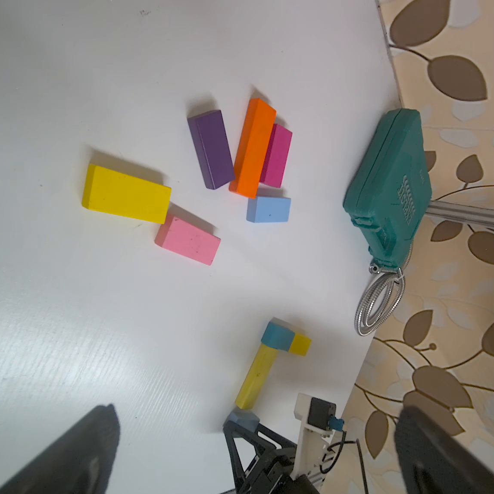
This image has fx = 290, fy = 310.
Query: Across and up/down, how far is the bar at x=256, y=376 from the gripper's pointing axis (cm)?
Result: 0.1 cm left / 23.7 cm down
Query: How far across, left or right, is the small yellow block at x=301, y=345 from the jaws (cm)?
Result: 7.3 cm right
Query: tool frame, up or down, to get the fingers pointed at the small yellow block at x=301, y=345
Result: Down
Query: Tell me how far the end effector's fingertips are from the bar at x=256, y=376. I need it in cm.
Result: Approx. 33.1 cm
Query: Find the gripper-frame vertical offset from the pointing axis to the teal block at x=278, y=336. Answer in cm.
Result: 19.7 cm down
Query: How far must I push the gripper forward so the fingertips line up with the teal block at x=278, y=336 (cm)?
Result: Approx. 26.2 cm
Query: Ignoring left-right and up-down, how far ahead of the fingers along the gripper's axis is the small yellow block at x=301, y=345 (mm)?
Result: Approx. 300 mm
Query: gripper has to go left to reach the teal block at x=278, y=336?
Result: Nope
